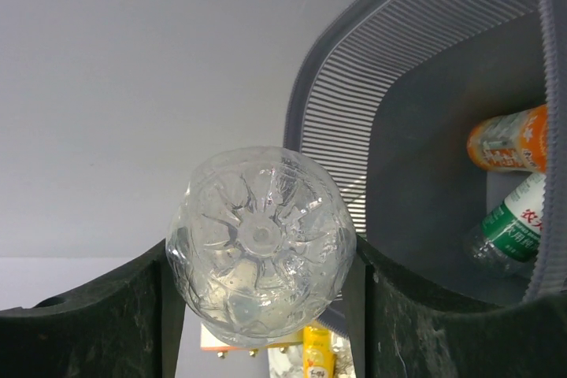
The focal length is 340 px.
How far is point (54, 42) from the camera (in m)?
0.340
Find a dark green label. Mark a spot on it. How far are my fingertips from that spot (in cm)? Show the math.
Where the fingertips would meet: at (264, 233), depth ≈ 14.9 cm
Dark green label: at (515, 239), depth ≈ 34.4 cm
Forward = object depth - fingertip depth = 34.4 - 14.9 = 19.5 cm
Right of the fingertips ≈ 24.6 cm
Down from the fingertips ≈ 3.1 cm
Straight-line distance = sqrt(forward^2 + right^2 + down^2) = sqrt(19.5^2 + 24.6^2 + 3.1^2) = 31.5 cm
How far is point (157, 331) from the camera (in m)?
0.100
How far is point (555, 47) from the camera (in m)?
0.125
